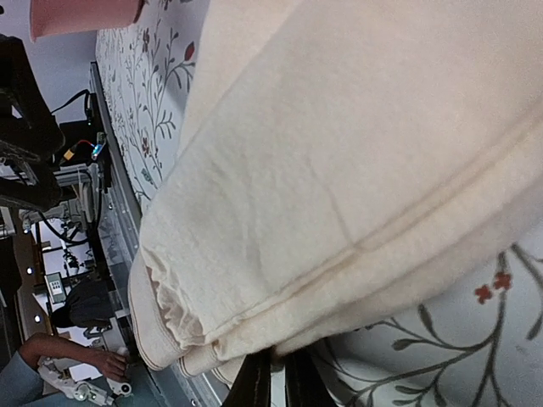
I want to know how far pixel <516, 219> is from the camera.
(A) 1.4 inches (B) 0.8 inches (C) 2.6 inches
-> (A) 1.4 inches
Estimate, in the real 3D scene, the distance from pixel <470, 119> to pixel <64, 68>.
(A) 26.3 inches (B) 55.4 inches
-> (A) 26.3 inches
How much distance separates the camera from pixel <104, 345>?
(A) 3.5 inches (B) 31.2 inches (C) 15.0 inches (D) 7.2 inches
-> (B) 31.2 inches
Camera-to-pixel <64, 68> range?
(A) 8.1 inches (B) 17.5 inches
-> (B) 17.5 inches
Can you tell how far pixel <141, 153> is from the camera?
(A) 8.0 inches (B) 15.8 inches
-> (A) 8.0 inches
Next: pixel <265, 330> or pixel <61, 378>, which is closer to the camera?
(A) pixel <265, 330> (B) pixel <61, 378>
-> (A) pixel <265, 330>
How far does pixel <470, 119> lie from the point of view of this shot?
(A) 0.4 inches (B) 1.0 inches (C) 1.5 inches (D) 0.6 inches
-> (C) 1.5 inches
Find the real distance, not the image one, between pixel <61, 378> and pixel <141, 153>.
(A) 19.9 inches (B) 35.6 inches
-> (B) 35.6 inches
